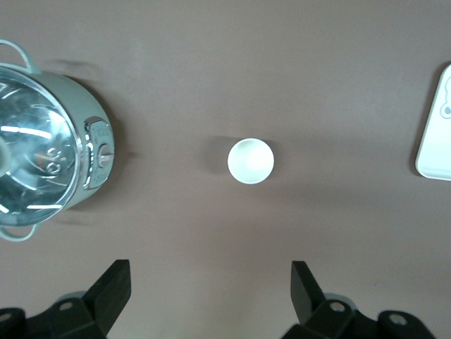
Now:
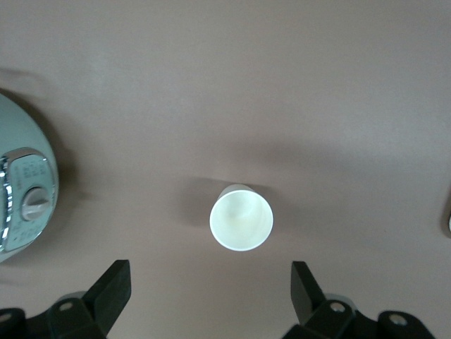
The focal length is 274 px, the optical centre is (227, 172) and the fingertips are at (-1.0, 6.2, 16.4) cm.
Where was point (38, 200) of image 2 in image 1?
[106, 153]
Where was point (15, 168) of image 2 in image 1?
[93, 129]
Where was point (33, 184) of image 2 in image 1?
[103, 141]
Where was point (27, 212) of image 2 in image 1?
[101, 161]
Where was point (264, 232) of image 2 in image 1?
[267, 168]
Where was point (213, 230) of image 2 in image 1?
[230, 169]
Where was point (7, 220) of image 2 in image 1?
[90, 170]
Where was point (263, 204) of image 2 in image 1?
[266, 149]
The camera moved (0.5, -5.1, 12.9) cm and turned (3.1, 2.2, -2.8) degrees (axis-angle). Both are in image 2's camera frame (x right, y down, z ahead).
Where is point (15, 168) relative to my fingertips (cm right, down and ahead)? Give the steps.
Match in image 1: (93, 129)
Lens distortion: small
Without the rotation = (93, 129) rotated by (-3.1, -2.2, 2.8) degrees = (83, 137)
Shift in x = 83 − 15 = 68 px
Pixels from centre = 83 − 227 = -144 px
Depth = (focal length × move right − pixels from centre × move ahead) / shift = (274 × 0.5 − (-144) × 12.9) / 68 = (137 − (-1857.6)) / 68 = 1994.6 / 68 = 29.3 cm
Right of the camera ≈ -22.9 cm
Down from the camera ≈ -0.4 cm
From the fingertips = (right, down, depth) − fingertips = (-22.9, -0.4, 29.3) − (-1.0, 6.2, 16.4) = (-21.9, -6.6, 12.9) cm
If I closed now, would that point be between the fingertips? no
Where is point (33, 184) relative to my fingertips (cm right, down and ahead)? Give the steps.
Match in image 1: (103, 141)
Lens distortion: small
Without the rotation = (103, 141) rotated by (-3.1, -2.2, 2.8) degrees = (92, 149)
Shift in x = 92 − 33 = 59 px
Pixels from centre = 92 − 227 = -135 px
Depth = (focal length × move right − pixels from centre × move ahead) / shift = (274 × 0.5 − (-135) × 12.9) / 59 = (137 − (-1741.5)) / 59 = 1878.5 / 59 = 31.8 cm
Right of the camera ≈ -22.8 cm
Down from the camera ≈ 1.4 cm
From the fingertips = (right, down, depth) − fingertips = (-22.8, 1.4, 31.8) − (-1.0, 6.2, 16.4) = (-21.8, -4.8, 15.4) cm
If I closed now, would that point be between the fingertips? no
